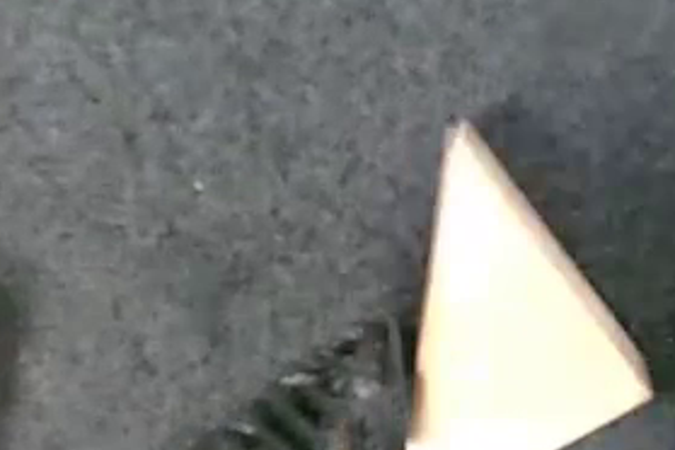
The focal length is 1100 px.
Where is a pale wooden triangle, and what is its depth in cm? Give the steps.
Location: (528, 364)
Opposite edges: (421, 330), (641, 364)
Size in pixels = sqrt((641 - 421)**2 + (364 - 330)**2) = 223 px
Physical size ~ 2.3 cm
Depth = focal length * physical size / size in pixels = 1100 * 2.3 / 223 = 11.3 cm
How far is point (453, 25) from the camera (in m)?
0.104
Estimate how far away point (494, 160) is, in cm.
10.9
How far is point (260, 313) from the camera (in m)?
0.119
